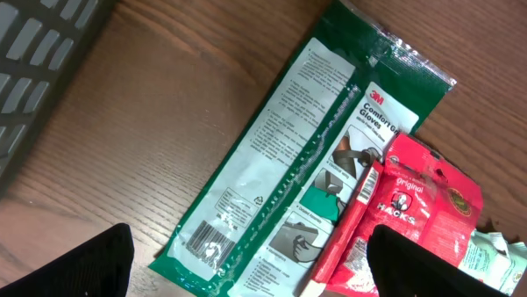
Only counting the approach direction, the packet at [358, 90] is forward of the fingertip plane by 18.6 centimeters.
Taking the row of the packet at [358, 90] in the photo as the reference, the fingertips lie below it.
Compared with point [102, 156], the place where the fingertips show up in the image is lower.
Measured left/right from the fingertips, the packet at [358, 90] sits 10.2 centimeters to the right.
